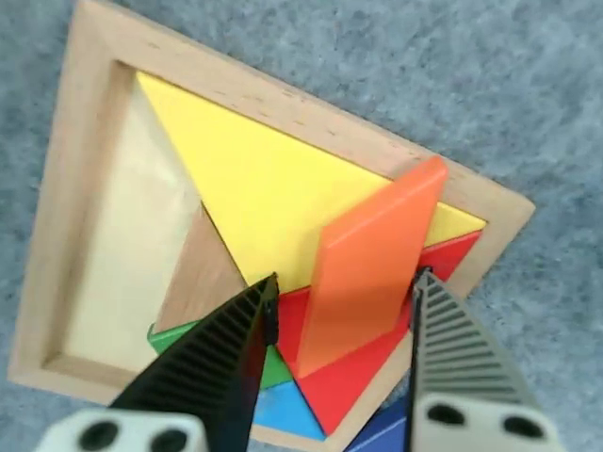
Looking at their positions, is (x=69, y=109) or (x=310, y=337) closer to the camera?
(x=69, y=109)

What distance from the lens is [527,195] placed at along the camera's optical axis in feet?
0.396

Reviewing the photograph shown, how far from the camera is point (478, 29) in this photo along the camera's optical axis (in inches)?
3.89

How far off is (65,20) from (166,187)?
0.144 feet

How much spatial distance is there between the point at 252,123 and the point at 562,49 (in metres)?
0.076

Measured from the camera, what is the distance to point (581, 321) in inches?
5.67

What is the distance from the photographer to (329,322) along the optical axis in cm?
12.2

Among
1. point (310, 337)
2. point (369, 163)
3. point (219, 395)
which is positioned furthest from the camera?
point (310, 337)

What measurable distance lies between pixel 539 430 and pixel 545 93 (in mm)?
79

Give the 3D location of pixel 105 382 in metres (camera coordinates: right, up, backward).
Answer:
(-0.066, -0.052, -0.144)

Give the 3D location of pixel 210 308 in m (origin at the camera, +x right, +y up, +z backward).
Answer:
(-0.027, -0.024, -0.128)

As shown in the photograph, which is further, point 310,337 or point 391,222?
point 310,337

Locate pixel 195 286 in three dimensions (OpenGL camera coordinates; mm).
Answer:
(-31, -17, -125)

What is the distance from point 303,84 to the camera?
0.342 ft

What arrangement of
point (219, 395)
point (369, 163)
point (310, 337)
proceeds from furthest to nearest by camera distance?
point (310, 337) > point (369, 163) > point (219, 395)

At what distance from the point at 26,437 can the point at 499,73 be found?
20.7cm

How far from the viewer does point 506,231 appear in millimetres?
117

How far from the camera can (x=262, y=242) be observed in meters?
0.116

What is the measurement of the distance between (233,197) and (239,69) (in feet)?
0.102

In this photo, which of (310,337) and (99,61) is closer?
(99,61)

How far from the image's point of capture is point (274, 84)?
98mm

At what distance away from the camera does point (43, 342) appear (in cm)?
13.8

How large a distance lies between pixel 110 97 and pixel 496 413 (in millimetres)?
104
